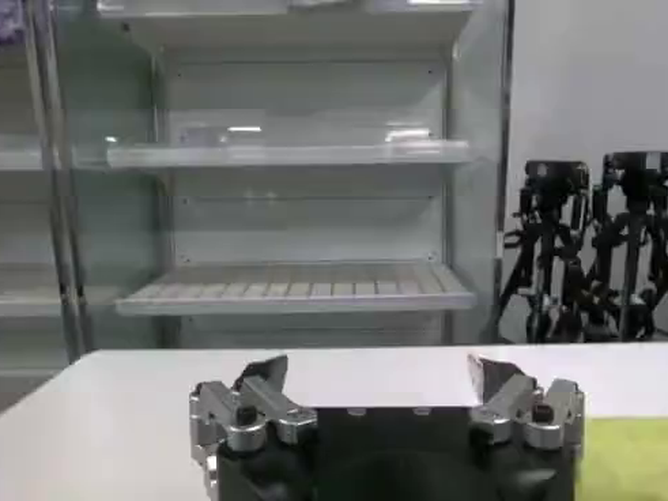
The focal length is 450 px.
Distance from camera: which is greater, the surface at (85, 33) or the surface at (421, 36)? surface at (421, 36)
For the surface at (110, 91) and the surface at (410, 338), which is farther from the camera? surface at (410, 338)
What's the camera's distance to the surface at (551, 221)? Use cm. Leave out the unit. 121.4
